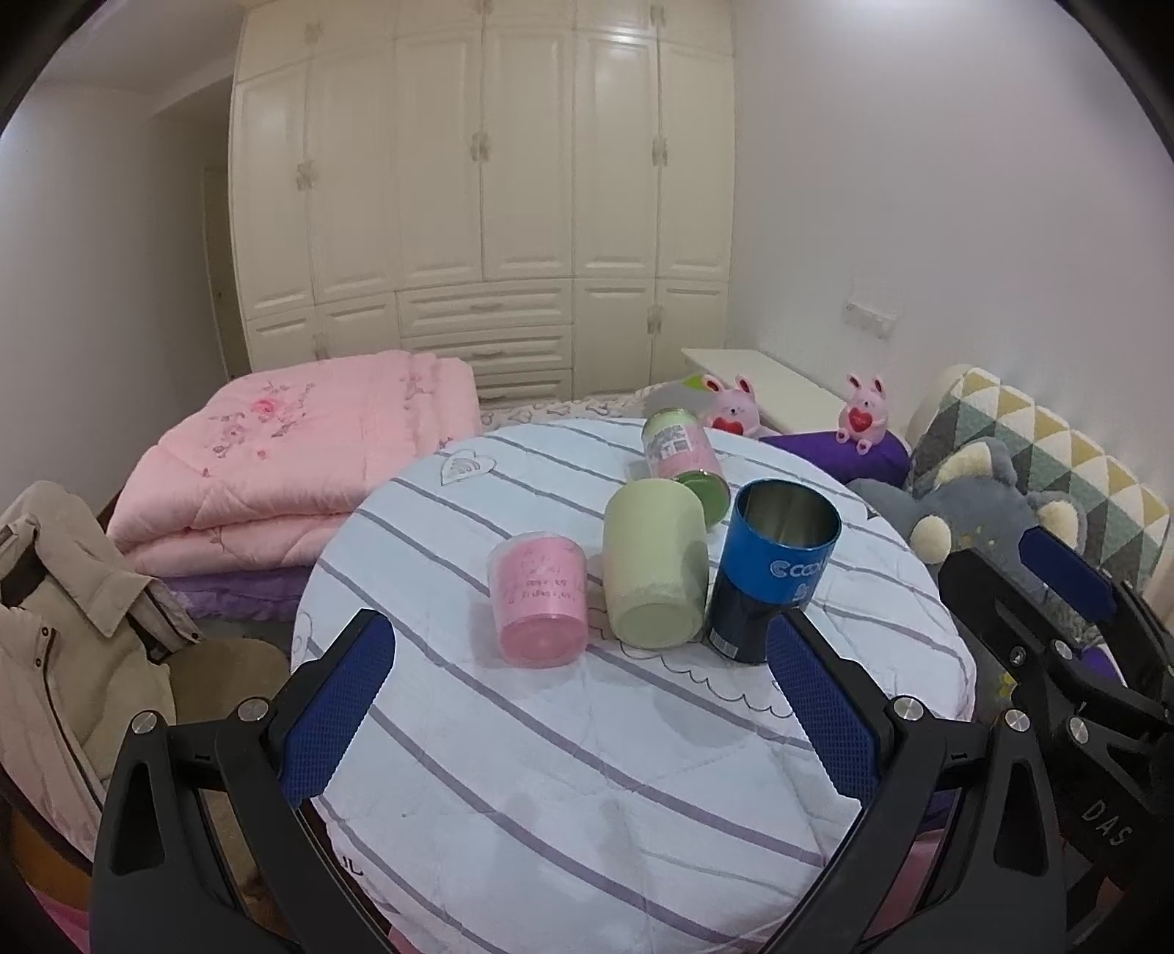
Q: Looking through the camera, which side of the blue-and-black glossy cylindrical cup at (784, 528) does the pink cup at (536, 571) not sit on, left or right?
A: right
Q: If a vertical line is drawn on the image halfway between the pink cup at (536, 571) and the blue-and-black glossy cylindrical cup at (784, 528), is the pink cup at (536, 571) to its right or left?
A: left
